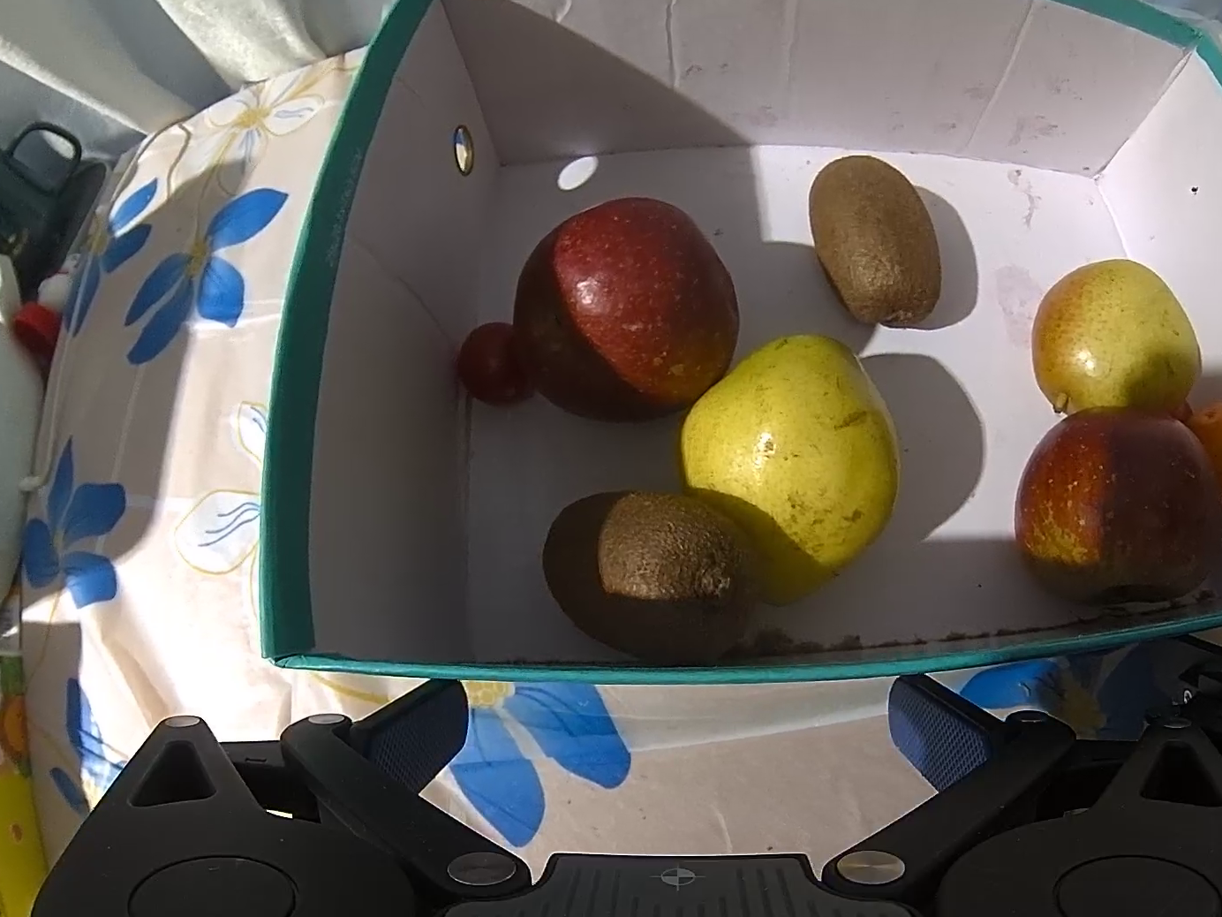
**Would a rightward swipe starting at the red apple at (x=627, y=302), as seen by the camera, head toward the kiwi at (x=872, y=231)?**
Yes.

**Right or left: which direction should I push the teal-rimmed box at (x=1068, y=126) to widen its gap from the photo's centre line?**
Right.

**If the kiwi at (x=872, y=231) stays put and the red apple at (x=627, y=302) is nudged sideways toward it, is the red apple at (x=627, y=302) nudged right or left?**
Right.

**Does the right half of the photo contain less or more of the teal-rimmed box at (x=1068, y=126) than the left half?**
More.

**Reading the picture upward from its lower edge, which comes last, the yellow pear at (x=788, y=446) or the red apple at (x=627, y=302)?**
The red apple.

